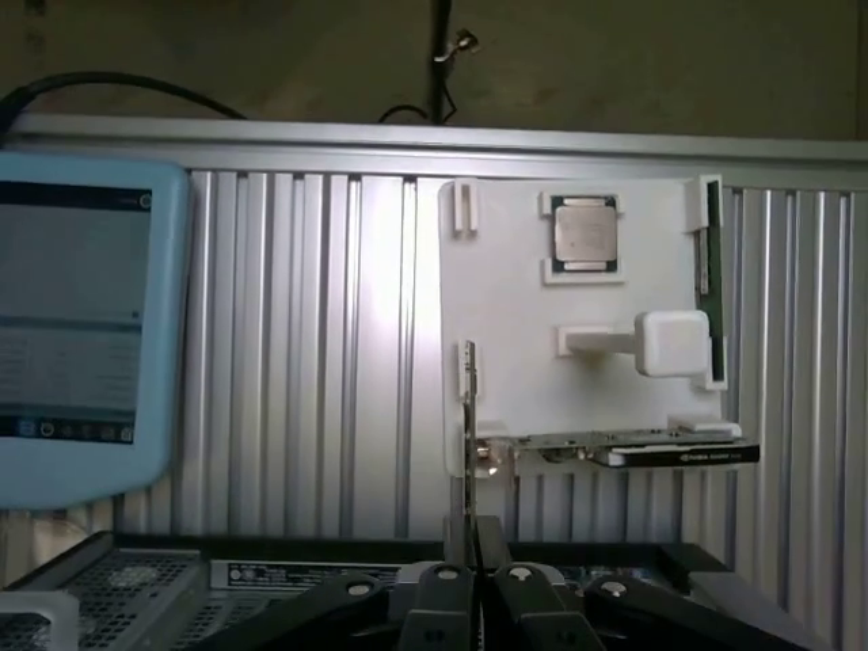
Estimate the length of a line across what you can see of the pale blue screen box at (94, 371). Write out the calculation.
Physical span ≈ 21.7 cm
Edges: (94, 158), (94, 498)
Span in the image = 498 - 158 = 340 px
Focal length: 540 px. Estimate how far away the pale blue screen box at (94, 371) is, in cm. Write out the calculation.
Distance from the camera = focal length * physical span / span in the image = 540 * 21.7 / 340 = 34.5 cm
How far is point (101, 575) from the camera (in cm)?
32.7
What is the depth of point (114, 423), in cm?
33.9
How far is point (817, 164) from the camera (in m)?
0.391
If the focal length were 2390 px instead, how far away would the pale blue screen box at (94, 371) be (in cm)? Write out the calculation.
Distance from the camera = focal length * physical span / span in the image = 2390 * 21.7 / 340 = 152.5 cm
